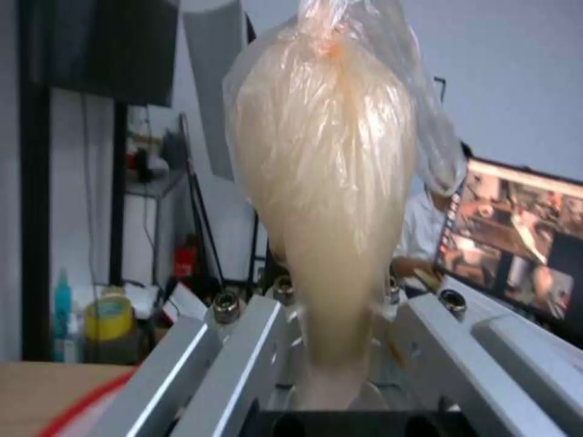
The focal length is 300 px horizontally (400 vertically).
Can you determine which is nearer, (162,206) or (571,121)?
(162,206)

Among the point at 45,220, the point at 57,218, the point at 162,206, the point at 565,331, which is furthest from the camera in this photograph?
the point at 162,206

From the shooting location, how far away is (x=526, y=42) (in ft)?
8.902

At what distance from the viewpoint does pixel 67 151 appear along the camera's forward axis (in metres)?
0.832

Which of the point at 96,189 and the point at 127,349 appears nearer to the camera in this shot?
the point at 127,349

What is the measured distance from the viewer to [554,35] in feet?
8.873

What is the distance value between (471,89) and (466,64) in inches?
7.41

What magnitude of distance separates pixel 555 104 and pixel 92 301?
3850 millimetres

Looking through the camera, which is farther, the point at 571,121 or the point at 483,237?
the point at 571,121

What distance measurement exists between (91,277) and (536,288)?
1.575 meters

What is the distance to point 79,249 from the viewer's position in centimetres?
95.2

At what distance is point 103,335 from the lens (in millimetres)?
826

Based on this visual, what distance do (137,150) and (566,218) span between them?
2076mm

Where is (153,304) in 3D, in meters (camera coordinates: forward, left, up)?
(1.133, 0.535, -0.251)

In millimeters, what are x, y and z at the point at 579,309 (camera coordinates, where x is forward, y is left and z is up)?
(972, -963, -227)

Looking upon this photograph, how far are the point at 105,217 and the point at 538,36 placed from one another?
363.5 cm

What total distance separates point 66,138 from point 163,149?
58.34 inches

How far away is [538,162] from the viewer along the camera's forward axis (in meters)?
2.892

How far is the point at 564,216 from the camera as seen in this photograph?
101.7 cm

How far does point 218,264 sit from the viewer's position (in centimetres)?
280.0

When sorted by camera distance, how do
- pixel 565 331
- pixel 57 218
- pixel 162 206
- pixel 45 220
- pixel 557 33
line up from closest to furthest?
pixel 45 220 < pixel 57 218 < pixel 565 331 < pixel 162 206 < pixel 557 33

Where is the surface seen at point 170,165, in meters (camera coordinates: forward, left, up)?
(2.298, 0.949, 0.314)

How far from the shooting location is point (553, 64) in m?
2.749
